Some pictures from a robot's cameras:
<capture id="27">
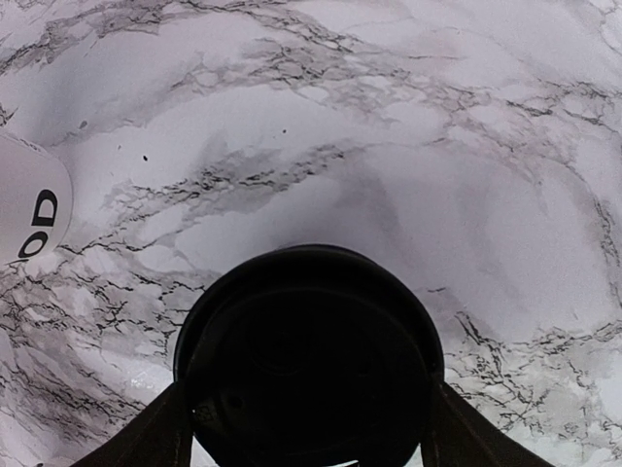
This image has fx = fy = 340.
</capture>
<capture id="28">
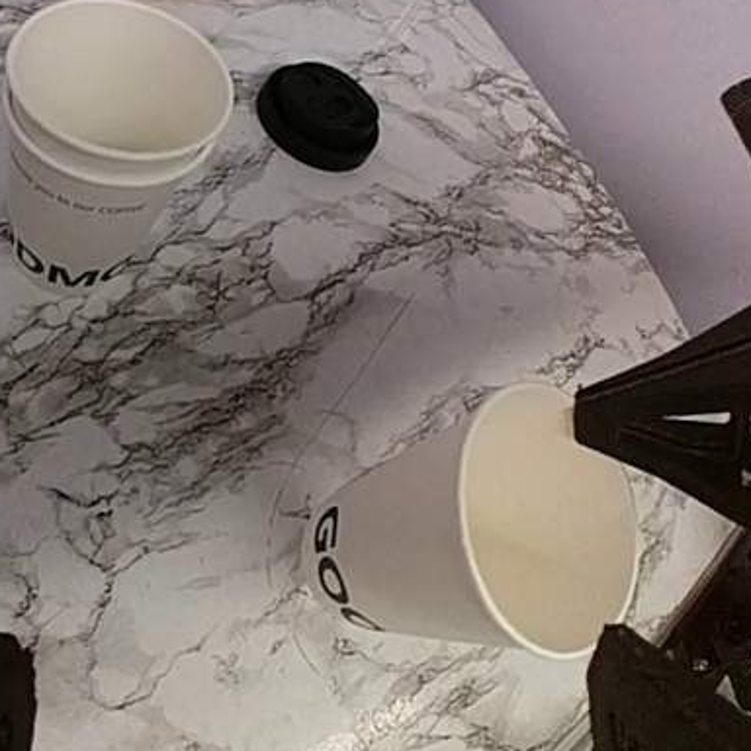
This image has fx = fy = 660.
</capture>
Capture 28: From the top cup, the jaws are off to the right as seen in the photo.
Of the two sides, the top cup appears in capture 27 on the left.
